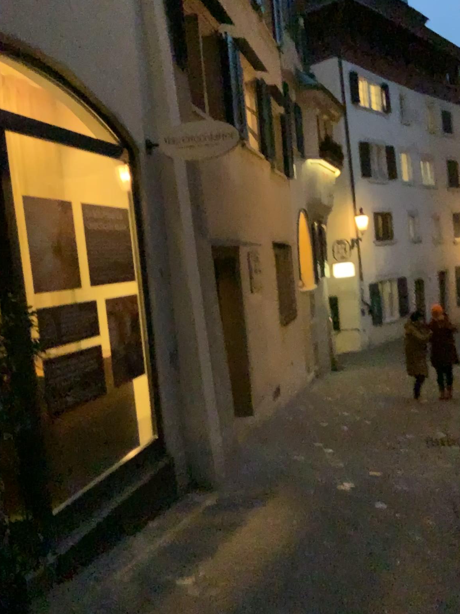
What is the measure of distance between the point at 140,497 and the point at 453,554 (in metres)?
2.03

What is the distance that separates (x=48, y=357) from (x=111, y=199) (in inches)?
61.8

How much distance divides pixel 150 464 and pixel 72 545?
1.16 metres

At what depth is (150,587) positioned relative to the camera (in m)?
3.20

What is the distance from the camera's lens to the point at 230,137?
4.76m

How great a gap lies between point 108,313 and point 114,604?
5.87 ft

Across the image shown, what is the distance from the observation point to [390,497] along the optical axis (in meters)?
4.64

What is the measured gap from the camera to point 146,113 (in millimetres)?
4925

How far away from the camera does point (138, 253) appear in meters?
4.56

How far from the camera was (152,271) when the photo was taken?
187 inches

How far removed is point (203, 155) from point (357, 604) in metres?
3.13

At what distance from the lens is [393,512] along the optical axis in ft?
14.2

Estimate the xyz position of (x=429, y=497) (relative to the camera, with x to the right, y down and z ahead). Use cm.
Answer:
(146, 139, 463)

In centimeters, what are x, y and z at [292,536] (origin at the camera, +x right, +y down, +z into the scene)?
(38, 141, 388)

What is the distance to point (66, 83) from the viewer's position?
12.4 ft

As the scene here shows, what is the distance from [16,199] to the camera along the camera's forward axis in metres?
3.36

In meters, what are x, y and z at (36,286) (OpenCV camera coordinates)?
(-1.04, -0.11, 3.42)

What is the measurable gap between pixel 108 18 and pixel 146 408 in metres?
2.70
